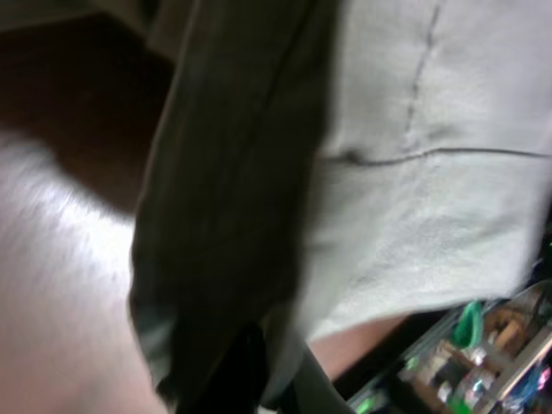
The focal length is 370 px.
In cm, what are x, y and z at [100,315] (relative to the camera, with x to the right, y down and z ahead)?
(-6.5, 4.0, 13.6)

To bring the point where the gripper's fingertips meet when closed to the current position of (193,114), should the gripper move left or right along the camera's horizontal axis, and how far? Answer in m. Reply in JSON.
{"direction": "left", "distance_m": 0.020}

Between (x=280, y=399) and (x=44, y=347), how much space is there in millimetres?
106

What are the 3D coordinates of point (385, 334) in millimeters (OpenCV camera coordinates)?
(99, 115, 339)

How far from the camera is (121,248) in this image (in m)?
0.13

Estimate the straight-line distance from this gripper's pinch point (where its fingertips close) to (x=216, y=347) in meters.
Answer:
0.02

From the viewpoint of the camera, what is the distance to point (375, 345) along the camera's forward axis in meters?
0.34

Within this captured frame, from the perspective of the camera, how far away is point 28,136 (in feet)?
0.31

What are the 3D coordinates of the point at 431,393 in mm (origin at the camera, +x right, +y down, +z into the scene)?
(147, 177, 353)

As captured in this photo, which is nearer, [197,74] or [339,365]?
[197,74]

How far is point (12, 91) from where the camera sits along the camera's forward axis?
0.289 ft

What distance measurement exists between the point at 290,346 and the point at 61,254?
8.2 cm

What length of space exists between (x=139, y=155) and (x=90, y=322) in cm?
6.7

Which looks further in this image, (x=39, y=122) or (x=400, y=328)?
(x=400, y=328)

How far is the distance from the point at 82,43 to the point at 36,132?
26 mm

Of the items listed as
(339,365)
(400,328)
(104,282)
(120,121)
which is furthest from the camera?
(400,328)

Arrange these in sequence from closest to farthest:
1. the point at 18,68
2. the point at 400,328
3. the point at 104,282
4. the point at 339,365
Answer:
the point at 18,68, the point at 104,282, the point at 339,365, the point at 400,328

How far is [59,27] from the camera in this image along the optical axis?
3.44 inches

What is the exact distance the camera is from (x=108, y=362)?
150 mm

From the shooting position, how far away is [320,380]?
0.206ft

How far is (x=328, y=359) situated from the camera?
11.40 inches

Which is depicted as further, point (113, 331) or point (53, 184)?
point (113, 331)

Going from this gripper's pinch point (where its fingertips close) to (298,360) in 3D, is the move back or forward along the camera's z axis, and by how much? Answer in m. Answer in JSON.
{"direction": "back", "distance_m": 0.026}

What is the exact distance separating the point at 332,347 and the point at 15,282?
0.741 ft

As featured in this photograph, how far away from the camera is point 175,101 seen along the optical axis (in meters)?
0.10

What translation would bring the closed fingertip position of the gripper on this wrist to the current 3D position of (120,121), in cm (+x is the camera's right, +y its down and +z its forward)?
(-4.2, -5.9, 1.2)

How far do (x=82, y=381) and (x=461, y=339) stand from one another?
38.9 centimetres
